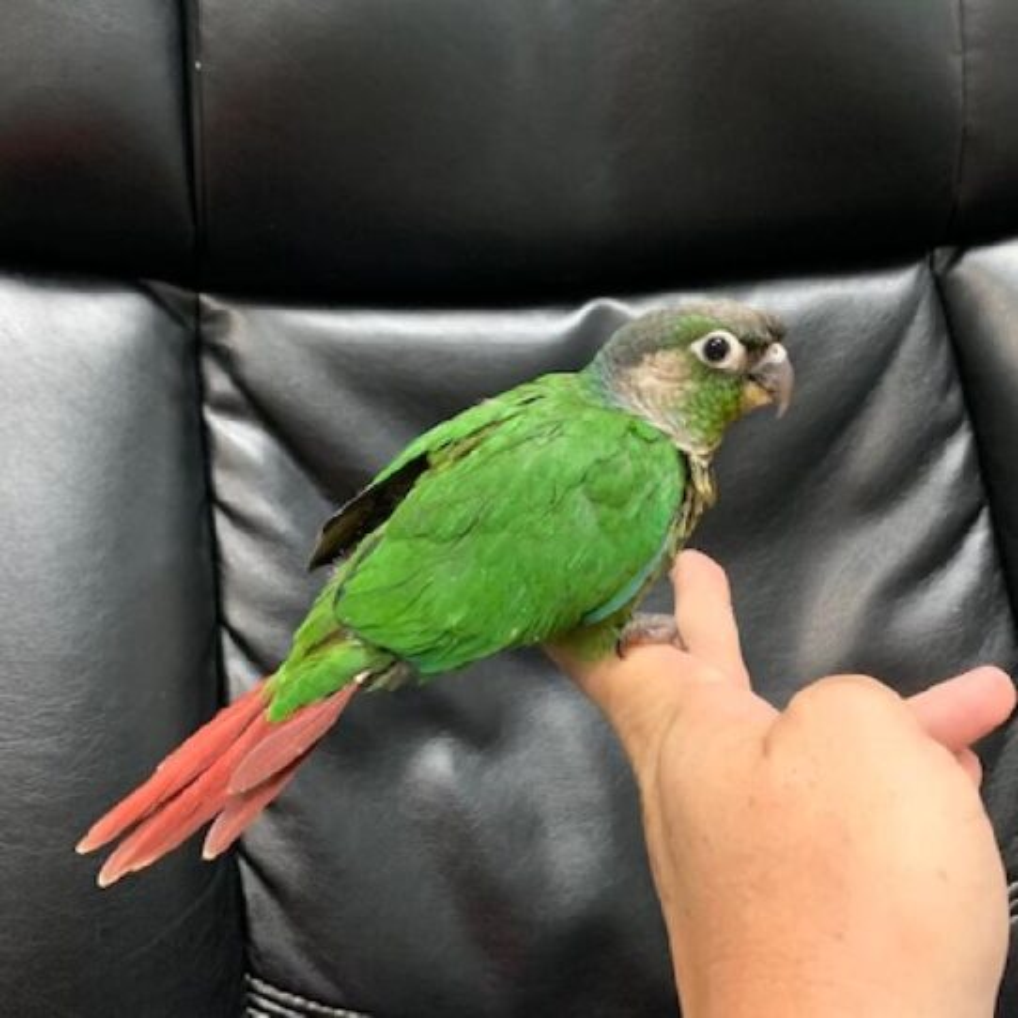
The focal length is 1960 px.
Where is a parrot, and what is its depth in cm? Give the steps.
Position in the image: (483, 553)
Edges: (100, 868), (776, 322)
Size in the image = sqrt((776 - 100)^2 + (868 - 322)^2) = 869 px
Physical size: about 23.0 cm
Depth = focal length * physical size / size in the image = 1960 * 23.0 / 869 = 51.9 cm
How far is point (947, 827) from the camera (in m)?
0.401
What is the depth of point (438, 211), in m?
0.611
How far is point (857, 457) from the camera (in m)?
0.639
